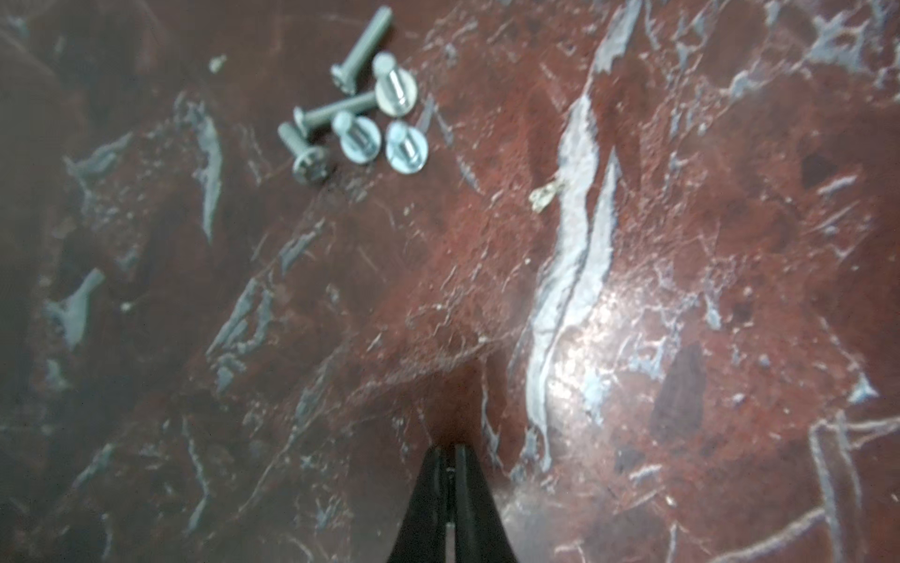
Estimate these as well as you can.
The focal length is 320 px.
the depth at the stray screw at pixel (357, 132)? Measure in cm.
8.7 cm

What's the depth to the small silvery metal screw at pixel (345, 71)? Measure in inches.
3.3 in

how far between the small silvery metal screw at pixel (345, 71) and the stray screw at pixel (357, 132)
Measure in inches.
0.6 in

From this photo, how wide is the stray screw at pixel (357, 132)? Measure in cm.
1.1 cm

